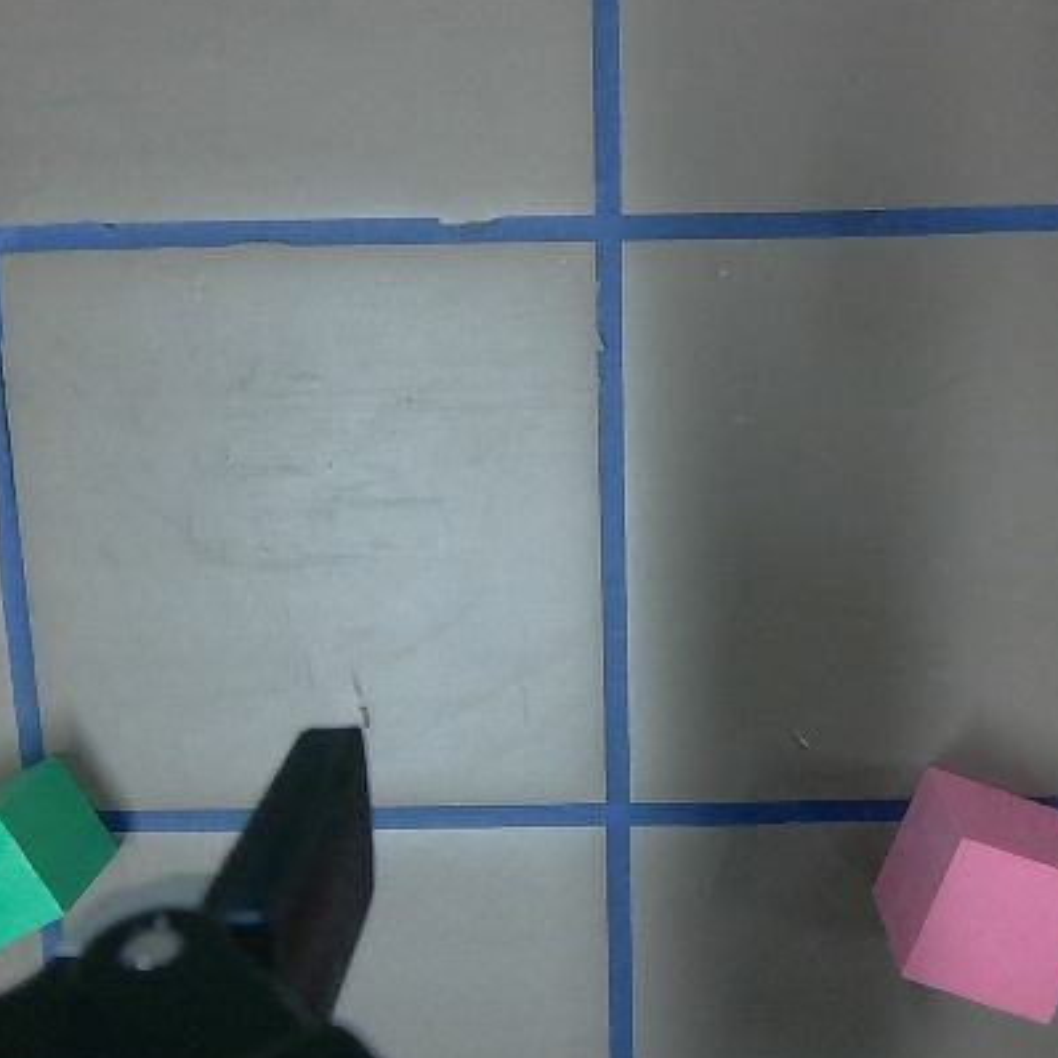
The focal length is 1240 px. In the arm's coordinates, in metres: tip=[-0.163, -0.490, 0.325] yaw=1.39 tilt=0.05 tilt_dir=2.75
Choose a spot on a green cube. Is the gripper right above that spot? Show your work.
Green cube: pixel (19, 851)
Going straight down, the gripper lands at: (691, 421)
Gap right in the picture ~ -0.249 m
Gap up in the picture ~ -0.147 m
Picture right, in the arm's axes = (cos(yaw), sin(yaw)) = (cos(1.39), sin(1.39)) = (0.180, 0.984)
Picture up, in the arm's axes = (-sin(yaw), cos(yaw)) = (-0.984, 0.180)
Move = gap right * picture right + gap up * picture up = -0.249 * (0.180, 0.984) + (-0.147) * (-0.984, 0.180) = (0.100, -0.271) m
New position = tip + move = (-0.163, -0.490) + (0.100, -0.271) = (-0.063, -0.761) m
Length of the move = sqrt(0.100**2 + (-0.271)**2) = 0.289 m
Lined up (within 0.02 m)? 0.289 >= 0.02, so no
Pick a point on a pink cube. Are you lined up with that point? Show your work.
Pink cube: pixel (992, 891)
Going straight down, the gripper lands at: (691, 421)
Gap right in the picture ~ 0.104 m
Gap up in the picture ~ -0.163 m
Picture right, in the arm's axes = (cos(yaw), sin(yaw)) = (cos(1.39), sin(1.39)) = (0.180, 0.984)
Picture up, in the arm's axes = (-sin(yaw), cos(yaw)) = (-0.984, 0.180)
Move = gap right * picture right + gap up * picture up = 0.104 * (0.180, 0.984) + (-0.163) * (-0.984, 0.180) = (0.179, 0.073) m
New position = tip + move = (-0.163, -0.490) + (0.179, 0.073) = (0.016, -0.417) m
Length of the move = sqrt(0.179**2 + 0.073**2) = 0.193 m
Lined up (within 0.02 m)? 0.193 >= 0.02, so no
